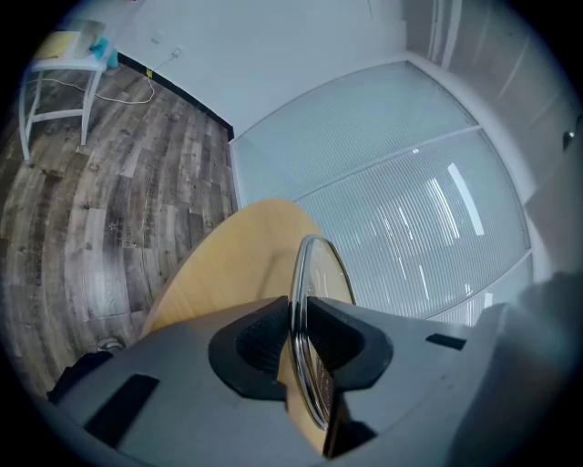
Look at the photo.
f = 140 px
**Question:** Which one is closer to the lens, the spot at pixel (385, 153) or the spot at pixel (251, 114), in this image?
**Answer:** The spot at pixel (385, 153)

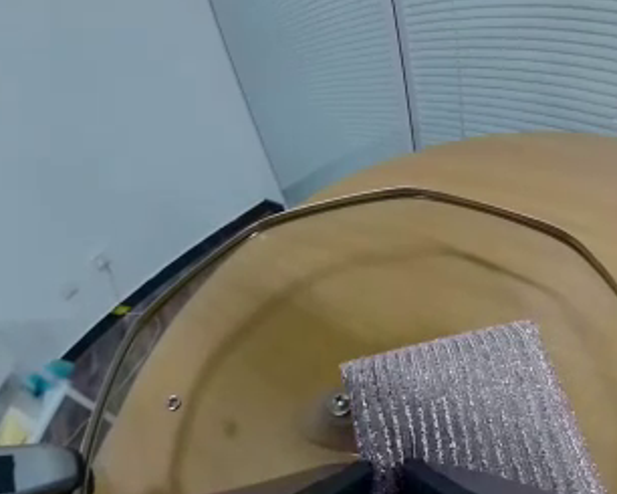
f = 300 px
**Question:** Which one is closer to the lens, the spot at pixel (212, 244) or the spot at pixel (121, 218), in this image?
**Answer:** The spot at pixel (121, 218)

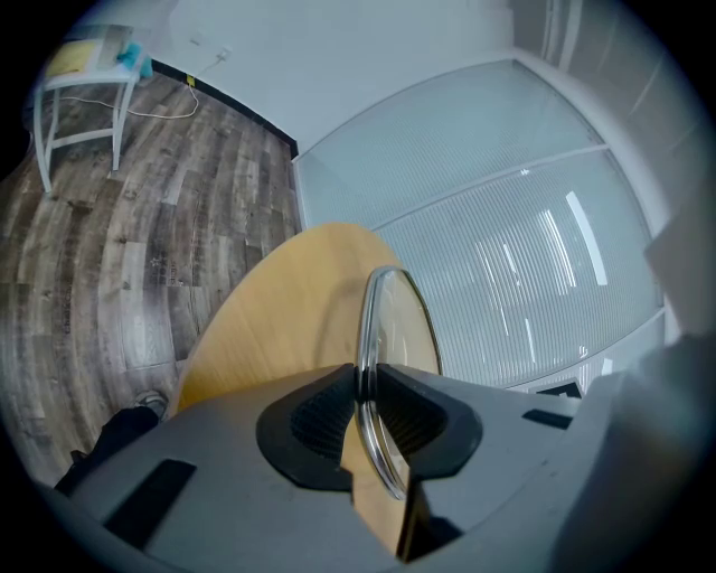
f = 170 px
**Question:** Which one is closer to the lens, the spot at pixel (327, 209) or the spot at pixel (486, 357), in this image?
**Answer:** The spot at pixel (486, 357)

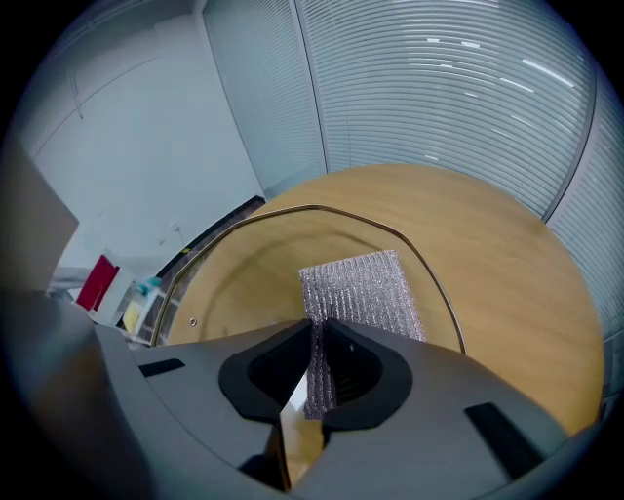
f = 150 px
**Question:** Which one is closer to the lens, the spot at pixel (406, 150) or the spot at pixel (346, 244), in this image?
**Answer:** The spot at pixel (346, 244)

